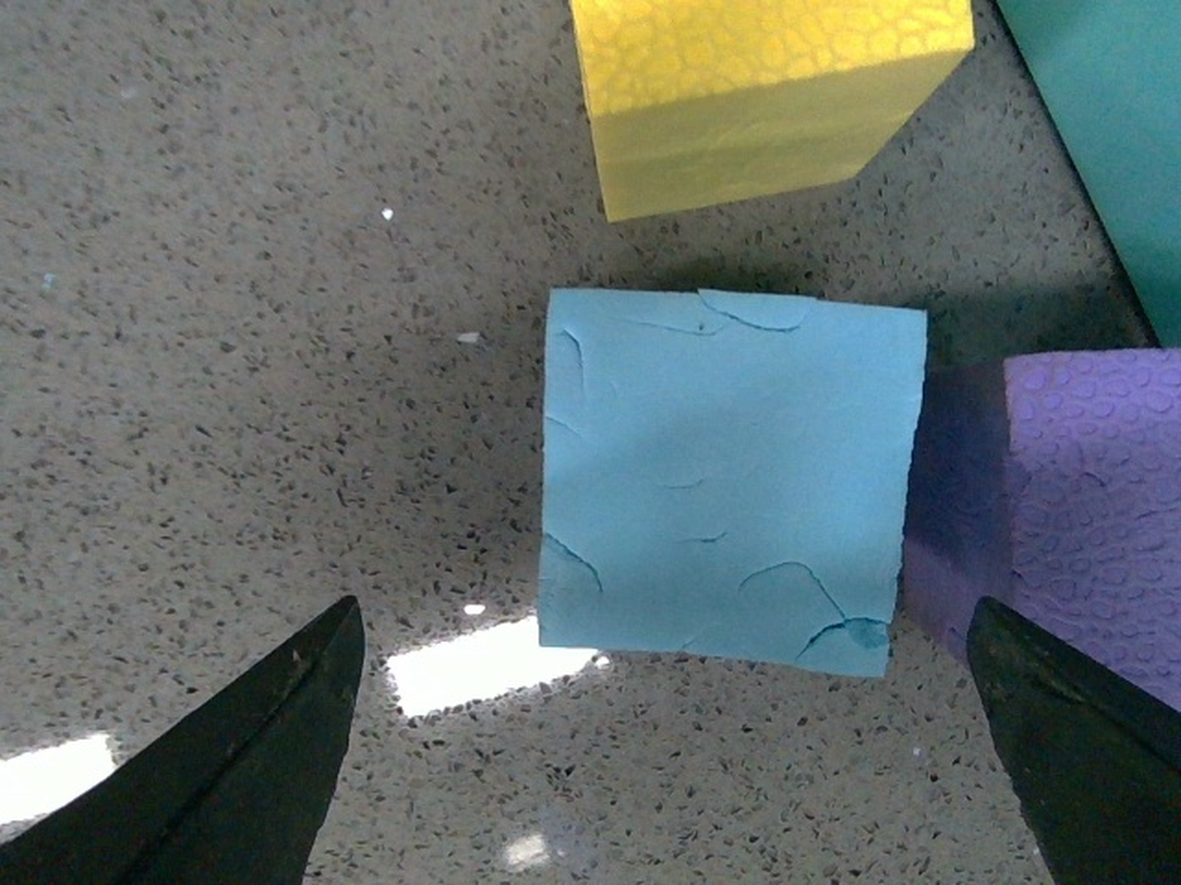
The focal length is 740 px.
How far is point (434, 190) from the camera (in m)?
0.17
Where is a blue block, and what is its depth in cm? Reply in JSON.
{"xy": [731, 432], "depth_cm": 11.6}
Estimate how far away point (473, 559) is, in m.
0.18
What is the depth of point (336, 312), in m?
0.18
